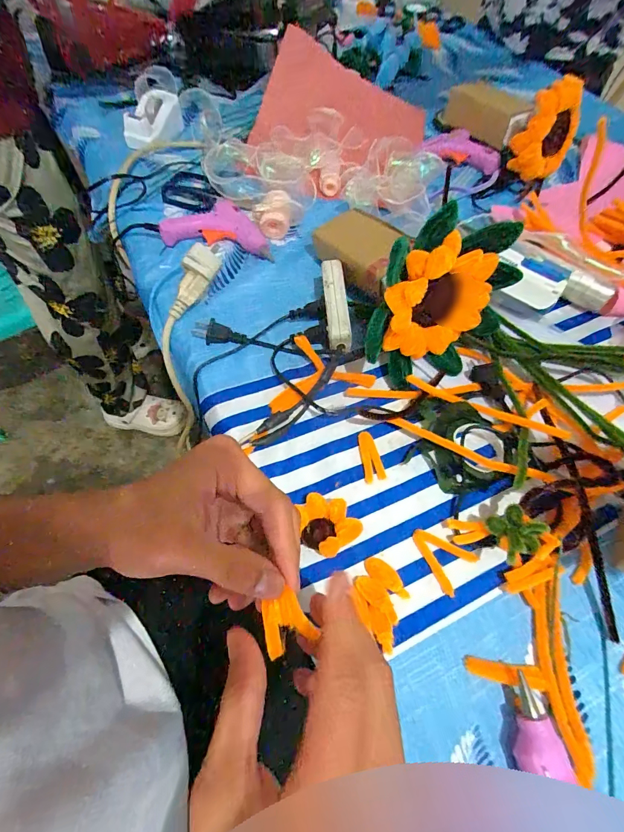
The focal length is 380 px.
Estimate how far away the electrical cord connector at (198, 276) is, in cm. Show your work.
Edges: (215, 247), (175, 320)
Actual size ~ 9.1 cm
Apparent size = sqrt((215 - 175)**2 + (320 - 247)**2) = 83 px
Distance from the camera = focal length * actual size / apparent size = 380 * 9.1 / 83 = 41.7 cm
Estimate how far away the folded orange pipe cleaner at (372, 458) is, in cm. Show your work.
Edges: (366, 431), (378, 480)
Actual size ~ 4.6 cm
Apparent size = sqrt((378 - 366)**2 + (480 - 431)**2) = 50 px
Distance from the camera = focal length * actual size / apparent size = 380 * 4.6 / 50 = 35.0 cm
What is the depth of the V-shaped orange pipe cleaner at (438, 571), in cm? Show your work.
Edges: (421, 530), (469, 563)
Actual size ~ 4.7 cm
Apparent size = sqrt((469 - 421)**2 + (563 - 530)**2) = 58 px
Distance from the camera = focal length * actual size / apparent size = 380 * 4.7 / 58 = 30.8 cm
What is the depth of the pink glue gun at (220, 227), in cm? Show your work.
Edges: (158, 227), (268, 242)
Actual size ~ 13.9 cm
Apparent size = sqrt((268 - 158)**2 + (242 - 227)**2) = 111 px
Distance from the camera = focal length * actual size / apparent size = 380 * 13.9 / 111 = 47.6 cm
